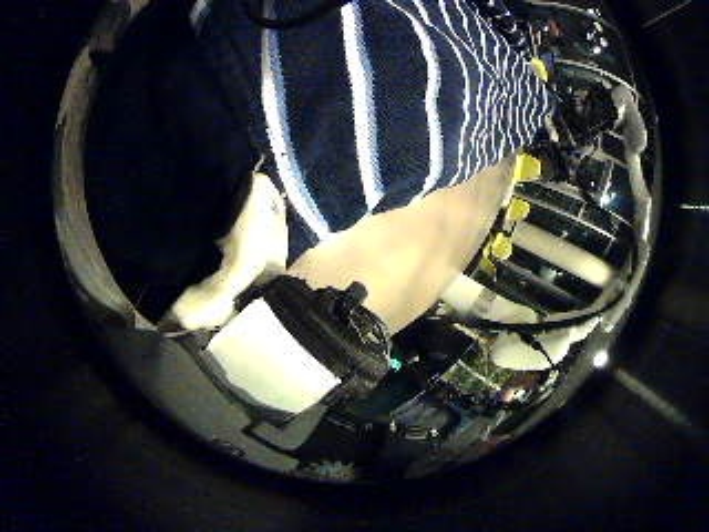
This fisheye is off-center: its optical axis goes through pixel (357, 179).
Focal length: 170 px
| camera-to-pixel (439, 264) distance | 197 mm |
| depth reading for pixel (437, 251) | 177 mm |
| camera range to pixel (444, 280) | 240 mm |
| camera depth of pixel (481, 260) | 1956 mm |
| lens-to-pixel (455, 189) distance | 155 mm |
| point-to-point distance pixel (461, 240)–pixel (437, 251) | 76 mm |
